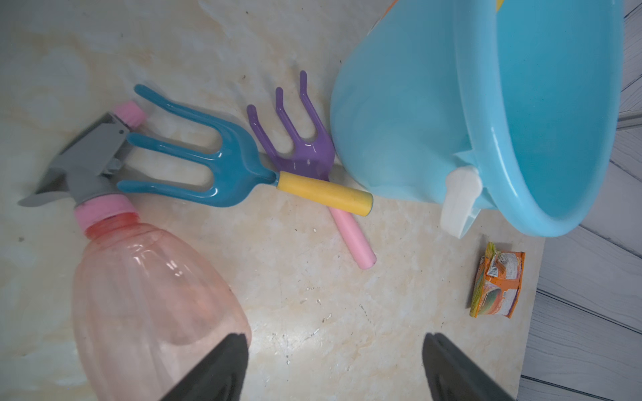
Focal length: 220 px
**How far past the fingertips, in the pointing direction, is the orange packet at (498, 280) (cm)? Roughly is fine.**
Roughly 25 centimetres.

**lateral delta fingertips to the pink spray bottle at (157, 311)
Give it in cm. Roughly is fine.**
10 centimetres to the left.

**The pink spray bottle at (157, 311): how far in front of the fingers, along the direction the hand points (cm)? Roughly is fine.**
Roughly 3 centimetres.

